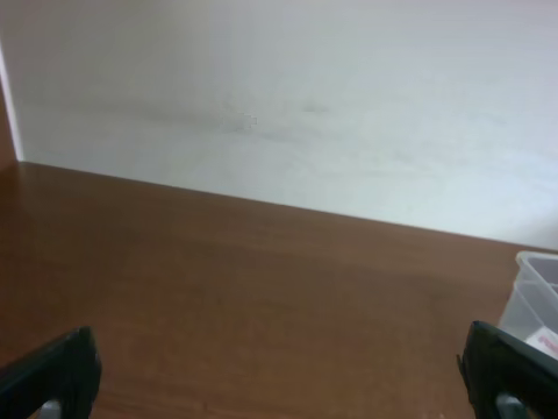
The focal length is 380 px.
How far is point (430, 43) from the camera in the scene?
20.76 inches

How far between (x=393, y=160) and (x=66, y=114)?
561mm

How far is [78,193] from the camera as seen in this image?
2.018 ft

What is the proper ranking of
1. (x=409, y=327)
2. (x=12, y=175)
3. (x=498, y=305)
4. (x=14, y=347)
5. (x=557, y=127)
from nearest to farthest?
1. (x=14, y=347)
2. (x=409, y=327)
3. (x=498, y=305)
4. (x=557, y=127)
5. (x=12, y=175)

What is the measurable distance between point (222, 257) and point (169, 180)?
0.811ft

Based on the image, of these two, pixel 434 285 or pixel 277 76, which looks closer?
pixel 434 285

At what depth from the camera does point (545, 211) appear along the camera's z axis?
1.974 feet

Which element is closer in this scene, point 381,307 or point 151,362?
point 151,362

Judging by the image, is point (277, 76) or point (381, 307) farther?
point (277, 76)

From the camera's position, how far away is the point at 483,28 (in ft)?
1.672

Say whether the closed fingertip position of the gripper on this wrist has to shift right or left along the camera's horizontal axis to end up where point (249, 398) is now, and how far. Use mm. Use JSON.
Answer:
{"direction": "left", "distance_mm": 25}

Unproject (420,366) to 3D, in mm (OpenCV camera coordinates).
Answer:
(140, 156, 371)

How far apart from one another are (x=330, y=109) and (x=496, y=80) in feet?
0.788

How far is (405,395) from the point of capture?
340 millimetres

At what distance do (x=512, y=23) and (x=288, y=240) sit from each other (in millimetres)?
426

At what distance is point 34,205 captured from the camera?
566mm

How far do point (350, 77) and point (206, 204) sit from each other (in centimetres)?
30.4

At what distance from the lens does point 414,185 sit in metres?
0.617

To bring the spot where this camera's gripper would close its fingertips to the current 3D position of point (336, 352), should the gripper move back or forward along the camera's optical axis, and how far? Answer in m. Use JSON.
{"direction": "forward", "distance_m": 0.281}

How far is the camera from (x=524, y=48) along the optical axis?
51.2 centimetres

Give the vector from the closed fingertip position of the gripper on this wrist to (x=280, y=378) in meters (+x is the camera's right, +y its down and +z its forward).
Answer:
(0.001, 0.119, 0.246)

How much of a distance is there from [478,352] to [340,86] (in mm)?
531

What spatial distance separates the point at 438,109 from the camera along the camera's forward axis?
56.2 cm

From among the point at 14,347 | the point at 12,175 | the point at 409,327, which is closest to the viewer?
the point at 14,347

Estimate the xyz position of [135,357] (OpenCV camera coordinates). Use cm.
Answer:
(-13.1, 13.6, 34.5)

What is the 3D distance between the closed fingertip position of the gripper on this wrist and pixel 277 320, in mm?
324

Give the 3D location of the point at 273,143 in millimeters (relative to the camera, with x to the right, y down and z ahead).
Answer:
(-9, -108, 622)
